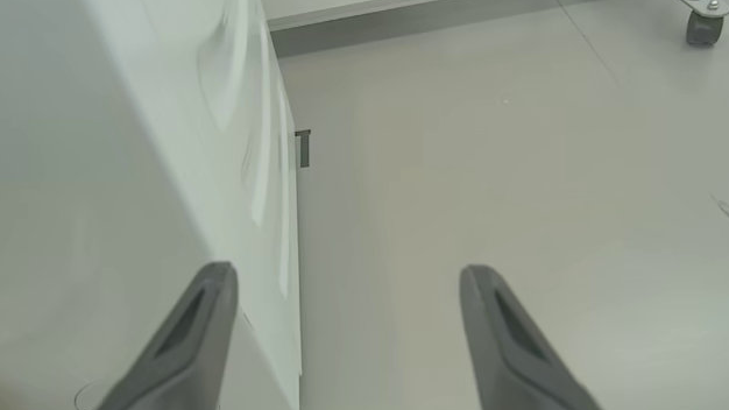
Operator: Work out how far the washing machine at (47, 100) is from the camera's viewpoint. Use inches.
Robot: 9.5 inches.
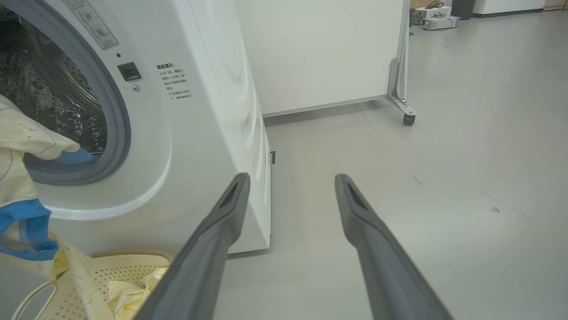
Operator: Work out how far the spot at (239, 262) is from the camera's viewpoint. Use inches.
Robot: 22.0 inches.
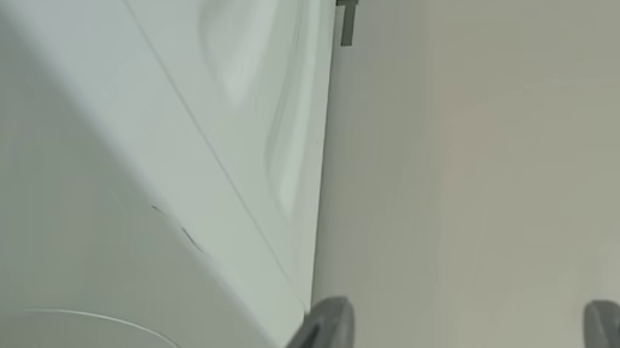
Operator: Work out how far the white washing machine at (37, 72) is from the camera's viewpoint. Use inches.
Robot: 8.1 inches.
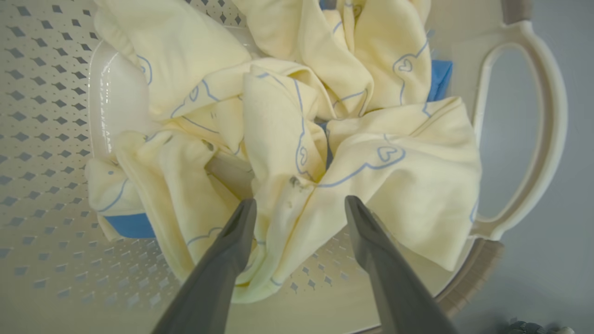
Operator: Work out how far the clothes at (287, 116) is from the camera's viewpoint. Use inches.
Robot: 4.7 inches.
